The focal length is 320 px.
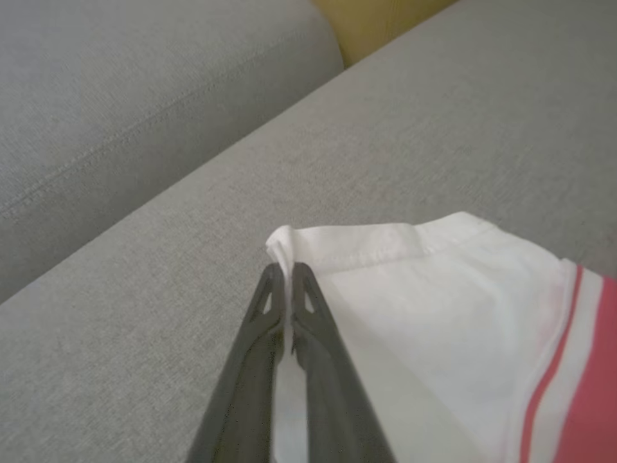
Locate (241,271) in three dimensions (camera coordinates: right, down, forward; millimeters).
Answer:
(-34, 20, 158)

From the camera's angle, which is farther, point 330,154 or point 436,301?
point 330,154

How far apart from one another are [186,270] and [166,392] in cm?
6.0

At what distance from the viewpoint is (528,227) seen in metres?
0.163

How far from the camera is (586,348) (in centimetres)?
12.0

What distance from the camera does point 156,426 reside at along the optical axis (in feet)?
0.393

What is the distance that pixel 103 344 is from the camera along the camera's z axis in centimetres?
14.1

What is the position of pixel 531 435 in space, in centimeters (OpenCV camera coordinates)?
(7.7, 7.0, 10.6)

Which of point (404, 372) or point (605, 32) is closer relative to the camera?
point (404, 372)

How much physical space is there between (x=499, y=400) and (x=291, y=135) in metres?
0.192

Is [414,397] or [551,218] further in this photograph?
[551,218]

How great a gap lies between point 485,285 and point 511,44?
24.6cm

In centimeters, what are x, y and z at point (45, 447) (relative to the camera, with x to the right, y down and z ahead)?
(-11.1, 9.1, 11.6)

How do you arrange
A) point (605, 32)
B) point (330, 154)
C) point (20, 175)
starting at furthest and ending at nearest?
point (605, 32) > point (20, 175) > point (330, 154)

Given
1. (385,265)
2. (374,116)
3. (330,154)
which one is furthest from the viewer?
(374,116)

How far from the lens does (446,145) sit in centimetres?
20.2

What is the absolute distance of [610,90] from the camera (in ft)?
0.748

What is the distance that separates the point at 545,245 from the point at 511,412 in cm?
8.5

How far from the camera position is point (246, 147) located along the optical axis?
23.0 cm

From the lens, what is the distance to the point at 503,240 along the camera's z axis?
0.150 meters

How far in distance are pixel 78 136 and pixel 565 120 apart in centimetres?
38.1

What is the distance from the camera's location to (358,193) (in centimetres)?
18.4

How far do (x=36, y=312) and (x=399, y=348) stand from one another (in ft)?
0.625
